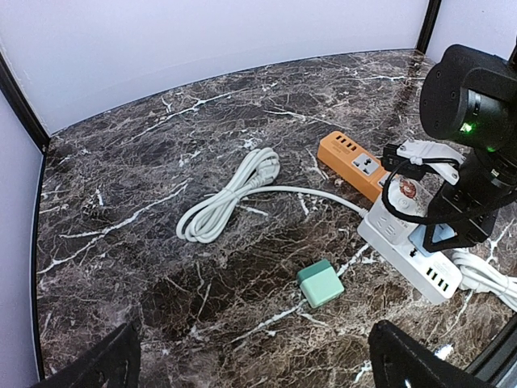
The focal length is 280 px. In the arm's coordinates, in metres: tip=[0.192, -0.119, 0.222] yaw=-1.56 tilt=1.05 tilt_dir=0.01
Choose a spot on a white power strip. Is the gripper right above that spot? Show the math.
White power strip: at (433, 275)
Where the gripper would land: (258, 361)
Offset right in the picture: about 0.220 m
Offset up in the picture: about 0.075 m
Picture right, in the arm's axes = (cos(yaw), sin(yaw)) = (cos(-1.56), sin(-1.56)) = (0.011, -1.000)
Picture up, in the arm's axes = (-sin(yaw), cos(yaw)) = (1.000, 0.011)
Move = offset right * picture right + offset up * picture up = 0.220 * (0.011, -1.000) + 0.075 * (1.000, 0.011) = (0.077, -0.219) m
Goal = tip + move = (0.192, -0.119) + (0.077, -0.219) = (0.269, -0.338) m
Distance to move = sqrt(0.077^2 + (-0.219)^2) = 0.232 m
Lined up (within 0.02 m)? 0.232 >= 0.02, so no
